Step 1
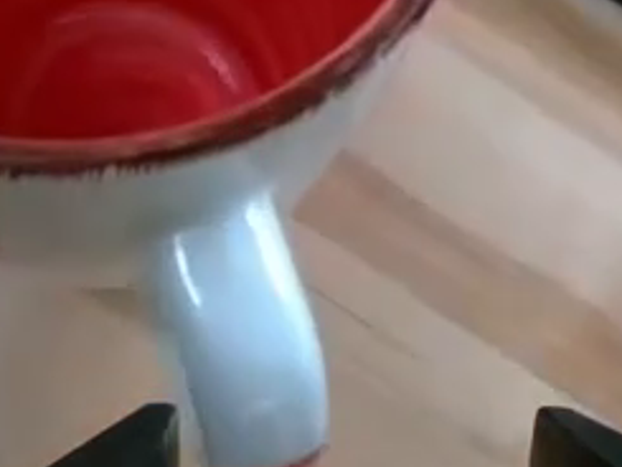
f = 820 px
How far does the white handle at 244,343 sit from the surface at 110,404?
3.1 inches
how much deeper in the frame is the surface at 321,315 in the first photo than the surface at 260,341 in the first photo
3.2 inches
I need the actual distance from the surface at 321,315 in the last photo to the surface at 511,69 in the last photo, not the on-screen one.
3.0 inches
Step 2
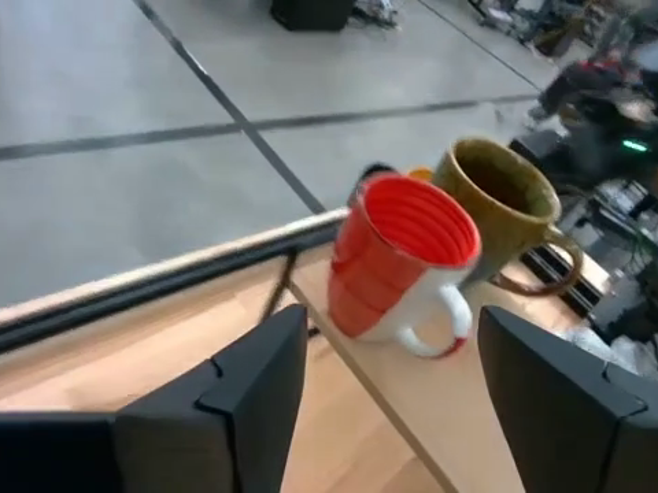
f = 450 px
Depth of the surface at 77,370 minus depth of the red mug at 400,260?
5.6 inches
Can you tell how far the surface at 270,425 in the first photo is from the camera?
3.7 inches
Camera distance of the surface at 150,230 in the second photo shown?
63.8 inches
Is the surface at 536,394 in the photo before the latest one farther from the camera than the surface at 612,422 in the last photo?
Yes
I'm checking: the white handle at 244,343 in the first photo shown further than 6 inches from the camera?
No
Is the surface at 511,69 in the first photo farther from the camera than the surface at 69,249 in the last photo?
No
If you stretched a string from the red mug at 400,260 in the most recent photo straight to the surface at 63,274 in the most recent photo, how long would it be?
56.1 inches
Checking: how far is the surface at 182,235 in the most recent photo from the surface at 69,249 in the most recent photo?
14.0 inches
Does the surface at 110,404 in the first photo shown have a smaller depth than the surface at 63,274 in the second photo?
Yes
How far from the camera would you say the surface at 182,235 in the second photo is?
65.1 inches
